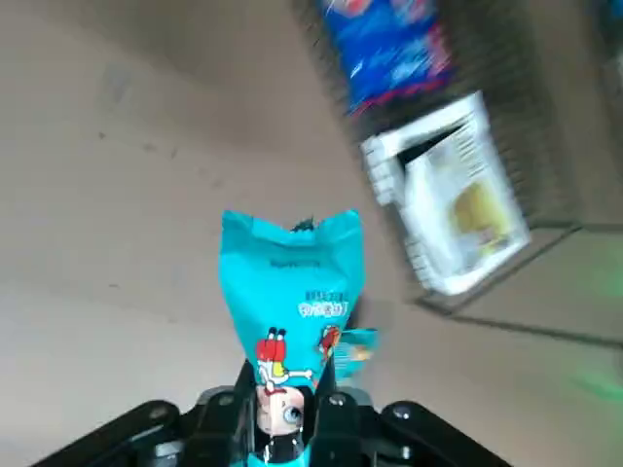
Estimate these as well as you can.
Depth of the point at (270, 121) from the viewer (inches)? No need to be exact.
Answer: 13 inches
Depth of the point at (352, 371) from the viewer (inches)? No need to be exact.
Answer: 13 inches
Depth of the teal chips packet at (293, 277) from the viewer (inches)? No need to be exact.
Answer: 5 inches
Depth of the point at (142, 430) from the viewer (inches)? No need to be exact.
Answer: 4 inches
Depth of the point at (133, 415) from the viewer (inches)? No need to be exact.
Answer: 4 inches
